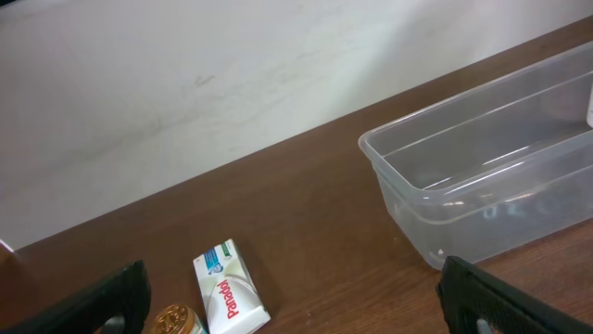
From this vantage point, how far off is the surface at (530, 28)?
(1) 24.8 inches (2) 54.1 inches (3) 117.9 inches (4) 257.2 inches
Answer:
(1)
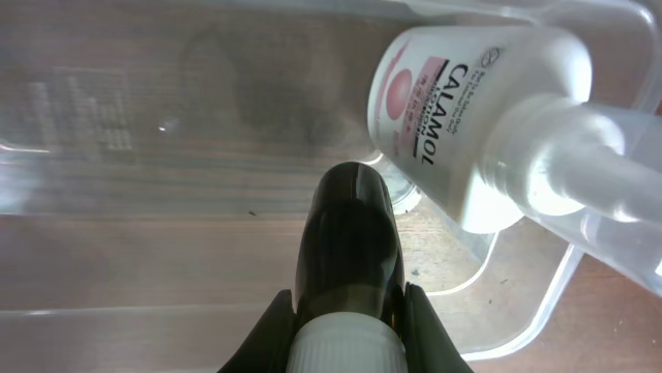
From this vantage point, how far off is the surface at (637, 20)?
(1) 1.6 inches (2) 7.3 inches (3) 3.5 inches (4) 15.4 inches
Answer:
(2)
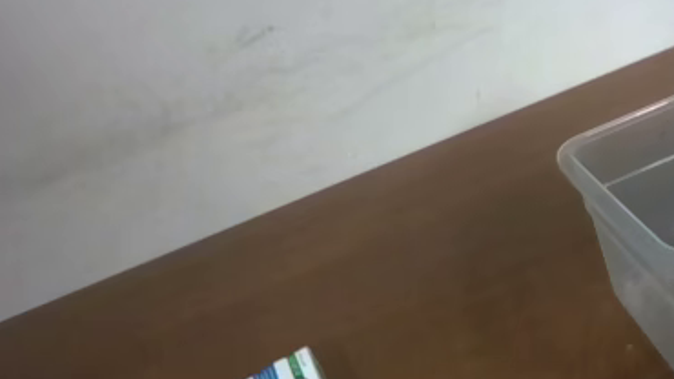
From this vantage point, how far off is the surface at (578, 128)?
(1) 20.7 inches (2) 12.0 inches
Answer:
(1)
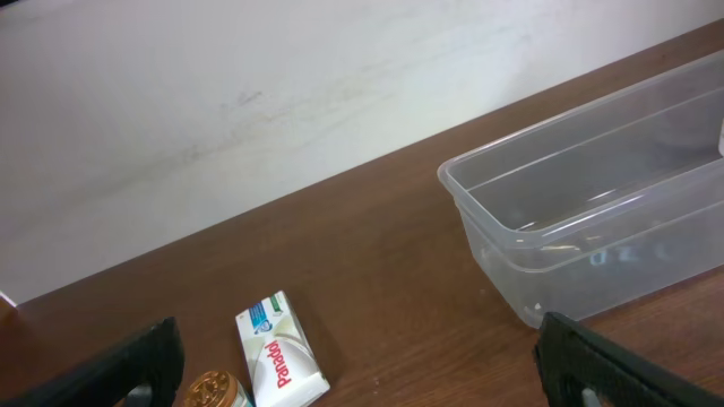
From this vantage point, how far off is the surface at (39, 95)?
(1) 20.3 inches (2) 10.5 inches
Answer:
(1)
